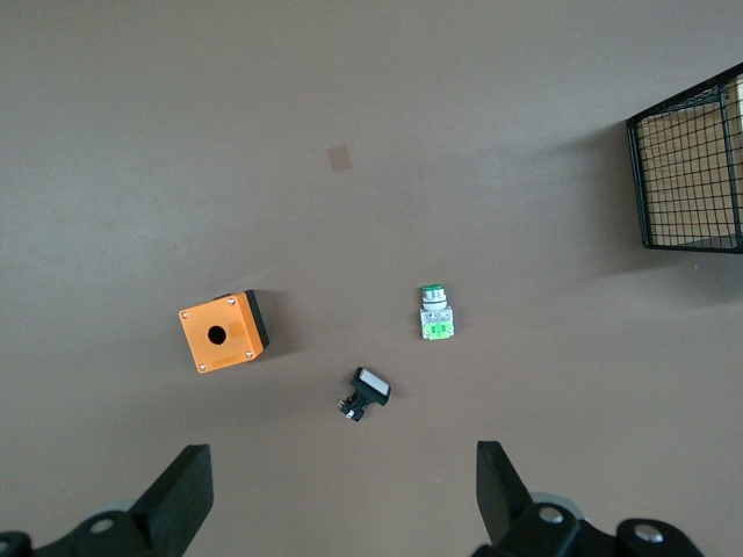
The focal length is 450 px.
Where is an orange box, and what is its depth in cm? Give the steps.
Position in the image: (225, 331)
Edge pixels: (188, 343), (261, 320)
Apparent span = √((261 - 188)² + (343 - 320)²) = 77 px
Actual span ≈ 8.6 cm
Distance from the camera = focal length · actual span / apparent span = 450 · 8.6 / 77 = 50.3 cm
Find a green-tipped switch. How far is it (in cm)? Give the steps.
Position in the image: (437, 316)
Edge pixels: (437, 284), (437, 339)
Apparent span = 339 - 284 = 55 px
Actual span ≈ 6.5 cm
Distance from the camera = focal length · actual span / apparent span = 450 · 6.5 / 55 = 53.2 cm
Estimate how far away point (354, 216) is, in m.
0.551
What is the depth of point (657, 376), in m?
0.563
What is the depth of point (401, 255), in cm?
55.5
